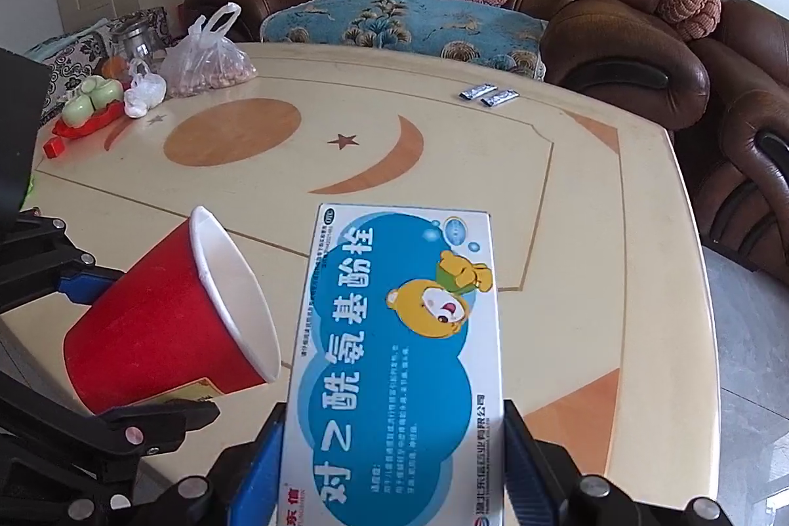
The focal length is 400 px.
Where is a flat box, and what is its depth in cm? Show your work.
Pixel: (392, 376)
Endpoints: (290, 381), (502, 381)
Apparent size = 502 − 290 = 212 px
Physical size ≈ 5.8 cm
Depth = focal length × physical size / apparent size = 400 × 5.8 / 212 = 10.9 cm
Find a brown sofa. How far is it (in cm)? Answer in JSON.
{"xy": [628, 35], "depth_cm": 72.1}
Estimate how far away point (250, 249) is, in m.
0.355
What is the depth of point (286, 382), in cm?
27.8
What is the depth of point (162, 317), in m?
0.128
